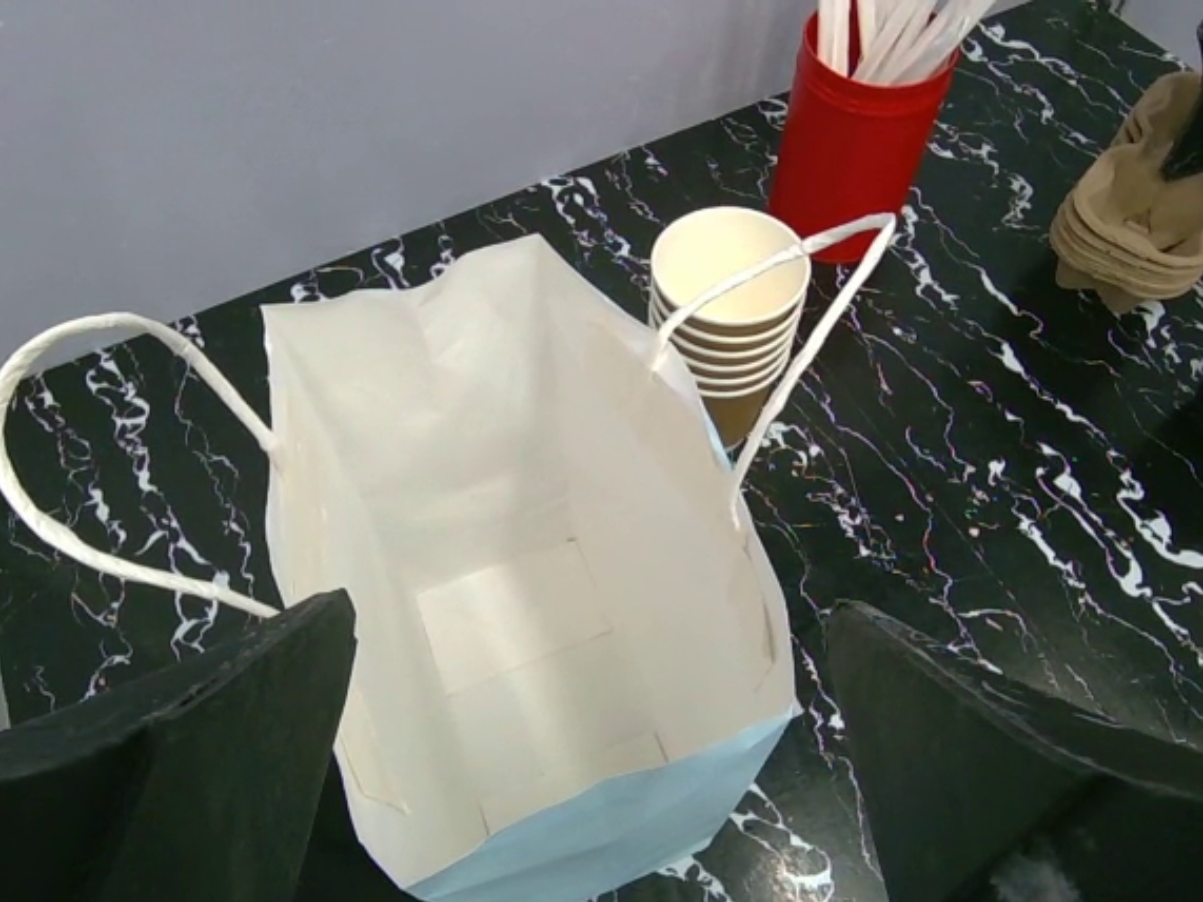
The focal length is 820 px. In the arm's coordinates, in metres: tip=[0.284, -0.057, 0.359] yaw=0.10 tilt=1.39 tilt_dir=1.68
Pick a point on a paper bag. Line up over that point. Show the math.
Paper bag: at (500, 468)
Where the gripper would land: (616, 865)
Offset right in the image ≈ -0.059 m
Offset up in the image ≈ 0.180 m
Image right, in the arm's axes = (cos(yaw), sin(yaw)) = (cos(0.10), sin(0.10)) = (0.995, 0.100)
Image up, in the arm's axes = (-sin(yaw), cos(yaw)) = (-0.100, 0.995)
Move = offset right · image right + offset up · image up = -0.059 · (0.995, 0.100) + 0.180 · (-0.100, 0.995) = (-0.077, 0.173) m
New position = tip + move = (0.284, -0.057) + (-0.077, 0.173) = (0.207, 0.116) m
Length of the move = √((-0.077)² + 0.173²) = 0.189 m
Lined up to begin with (within 0.02 m)? 0.189 ≥ 0.02, so no
